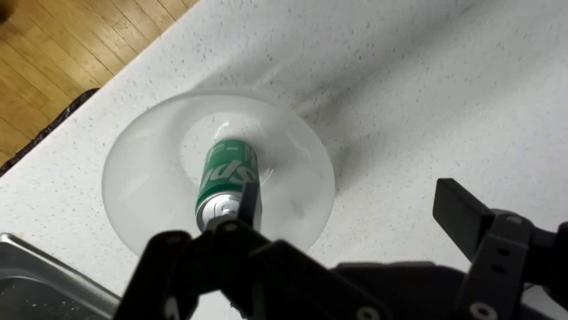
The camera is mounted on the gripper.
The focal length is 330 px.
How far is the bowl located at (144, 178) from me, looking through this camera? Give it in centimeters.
Its depth is about 30.3 centimeters.
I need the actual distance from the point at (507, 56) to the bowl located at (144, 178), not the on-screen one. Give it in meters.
Roughly 0.396 meters in a straight line.
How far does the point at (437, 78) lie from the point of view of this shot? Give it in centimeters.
35.3 centimeters from the camera.
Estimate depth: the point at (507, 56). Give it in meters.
Its depth is about 0.352 meters.
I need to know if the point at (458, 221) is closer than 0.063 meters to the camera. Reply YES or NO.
NO
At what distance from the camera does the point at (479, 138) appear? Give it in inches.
Depth: 15.6 inches.
